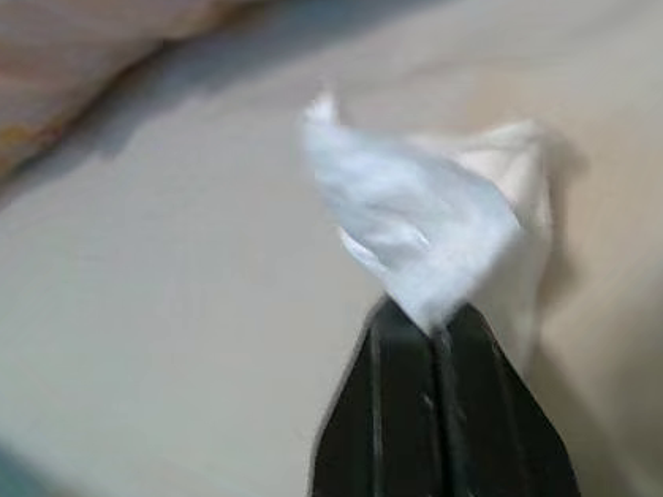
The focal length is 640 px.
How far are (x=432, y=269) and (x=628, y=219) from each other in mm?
58

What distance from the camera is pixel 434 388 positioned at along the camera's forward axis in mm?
77

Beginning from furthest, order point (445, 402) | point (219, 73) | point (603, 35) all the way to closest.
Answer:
point (219, 73)
point (603, 35)
point (445, 402)

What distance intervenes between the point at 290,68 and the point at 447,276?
19.3 cm

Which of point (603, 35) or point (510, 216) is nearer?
point (510, 216)

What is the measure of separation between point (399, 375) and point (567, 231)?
0.067m

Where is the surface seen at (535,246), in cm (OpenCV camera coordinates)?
(3.7, 0.0, 11.3)

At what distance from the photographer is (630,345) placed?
0.364 ft

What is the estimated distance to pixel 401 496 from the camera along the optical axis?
2.64 inches

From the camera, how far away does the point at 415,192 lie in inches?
3.62

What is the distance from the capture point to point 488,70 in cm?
18.9

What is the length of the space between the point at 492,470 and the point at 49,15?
0.807 feet

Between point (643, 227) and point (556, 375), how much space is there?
0.033 m

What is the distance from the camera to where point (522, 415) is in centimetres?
7.4

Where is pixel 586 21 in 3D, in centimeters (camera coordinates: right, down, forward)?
(7.0, -6.3, 17.0)

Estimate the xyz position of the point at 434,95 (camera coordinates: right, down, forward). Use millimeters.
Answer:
(33, -49, 201)

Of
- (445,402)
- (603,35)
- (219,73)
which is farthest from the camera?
(219,73)

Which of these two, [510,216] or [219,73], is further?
[219,73]

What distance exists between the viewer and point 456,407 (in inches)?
2.87

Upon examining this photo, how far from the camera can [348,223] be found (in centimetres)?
9.9

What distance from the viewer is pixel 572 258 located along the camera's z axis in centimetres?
12.4

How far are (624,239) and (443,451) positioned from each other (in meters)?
0.071

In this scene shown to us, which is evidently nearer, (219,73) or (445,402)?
(445,402)
